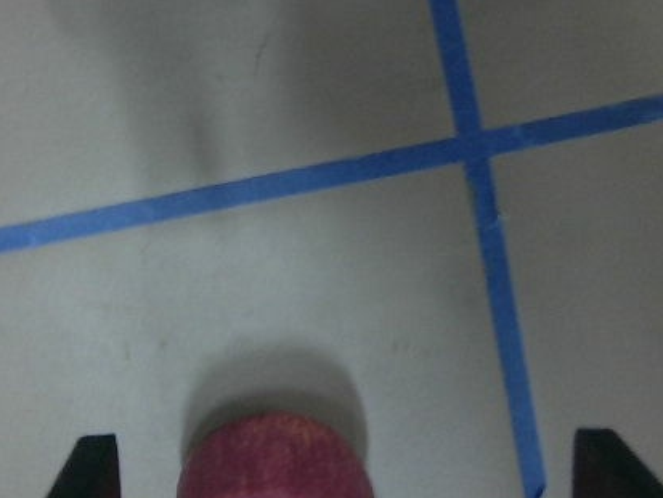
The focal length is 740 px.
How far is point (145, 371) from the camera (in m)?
0.289
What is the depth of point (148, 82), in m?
0.272
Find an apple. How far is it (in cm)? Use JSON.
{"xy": [273, 490], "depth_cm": 25.2}
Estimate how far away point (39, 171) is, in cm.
27.5
